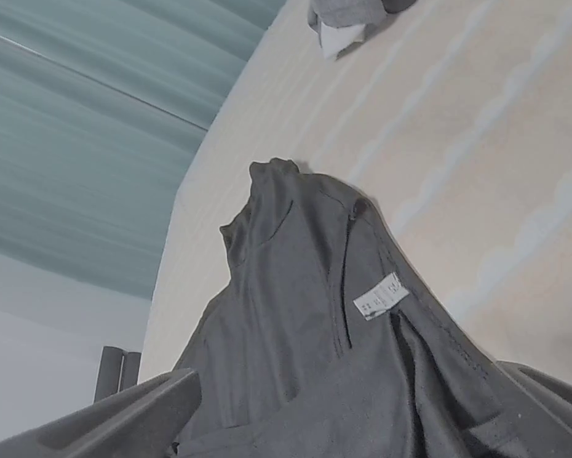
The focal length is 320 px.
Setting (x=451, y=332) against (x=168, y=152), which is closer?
(x=451, y=332)

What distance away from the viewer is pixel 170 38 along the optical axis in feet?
4.33

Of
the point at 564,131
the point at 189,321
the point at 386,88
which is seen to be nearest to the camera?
the point at 564,131

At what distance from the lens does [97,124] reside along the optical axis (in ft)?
5.08

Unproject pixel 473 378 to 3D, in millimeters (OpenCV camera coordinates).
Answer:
(85, 72, 125)

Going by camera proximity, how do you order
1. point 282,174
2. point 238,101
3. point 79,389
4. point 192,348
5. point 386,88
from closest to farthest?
1. point 386,88
2. point 282,174
3. point 192,348
4. point 238,101
5. point 79,389

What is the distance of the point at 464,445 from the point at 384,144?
0.713ft

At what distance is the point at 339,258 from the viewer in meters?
0.25

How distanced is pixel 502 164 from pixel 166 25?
159.1cm

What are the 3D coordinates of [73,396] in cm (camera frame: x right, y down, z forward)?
(-150.2, 114.7, 189.5)

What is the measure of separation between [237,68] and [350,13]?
1.32m

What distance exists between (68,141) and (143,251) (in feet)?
3.02

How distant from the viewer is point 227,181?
68.2 cm

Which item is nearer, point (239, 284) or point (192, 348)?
point (239, 284)

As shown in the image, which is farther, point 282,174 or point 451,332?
point 282,174

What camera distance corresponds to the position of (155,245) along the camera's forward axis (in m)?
2.21

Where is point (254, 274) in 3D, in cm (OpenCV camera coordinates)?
(-3.6, 5.2, 36.7)

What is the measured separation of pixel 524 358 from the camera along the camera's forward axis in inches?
4.35

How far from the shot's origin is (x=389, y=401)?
0.497ft

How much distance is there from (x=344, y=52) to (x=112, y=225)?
206.3cm

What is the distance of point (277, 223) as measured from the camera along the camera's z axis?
1.213ft

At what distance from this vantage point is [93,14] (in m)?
1.18

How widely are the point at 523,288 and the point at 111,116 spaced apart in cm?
185.3
